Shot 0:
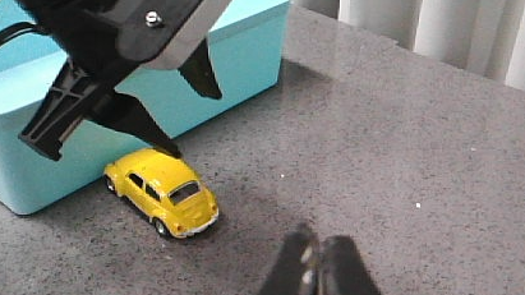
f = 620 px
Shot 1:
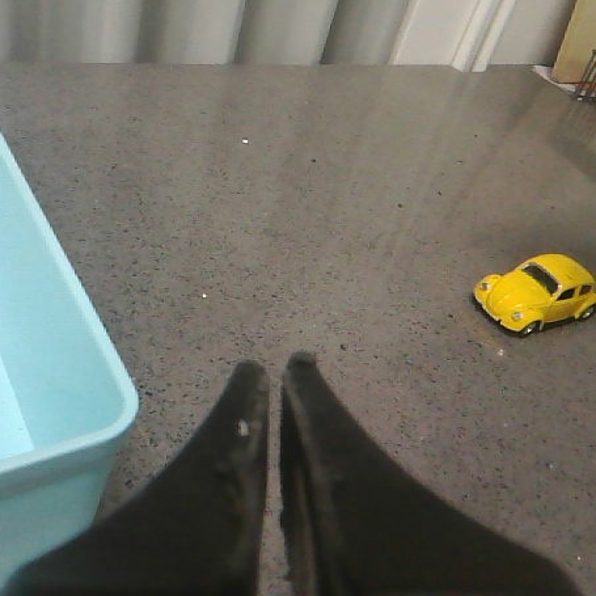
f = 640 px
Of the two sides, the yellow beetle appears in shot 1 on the right.
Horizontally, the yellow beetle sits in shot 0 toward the left.
